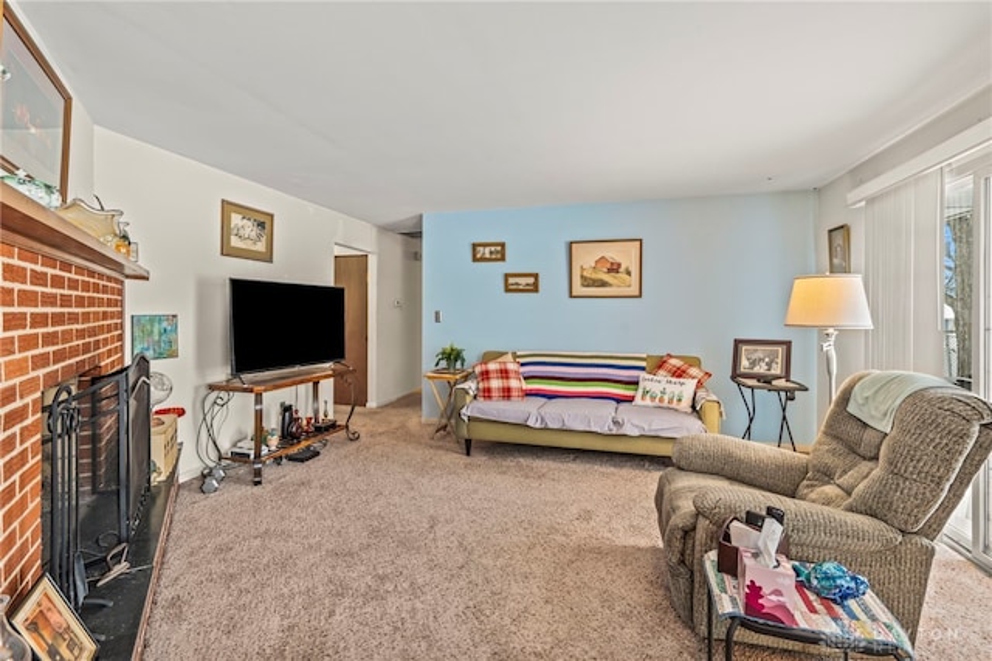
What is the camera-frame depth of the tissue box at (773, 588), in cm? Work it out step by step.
Edge pixels: (784, 558), (784, 625)
Physical size parallel to the image plane ~ 18.3 cm
Size in the image = 625 - 558 = 67 px
Focal length ~ 470 px
Depth = focal length * physical size / size in the image = 470 * 18.3 / 67 = 128.4 cm
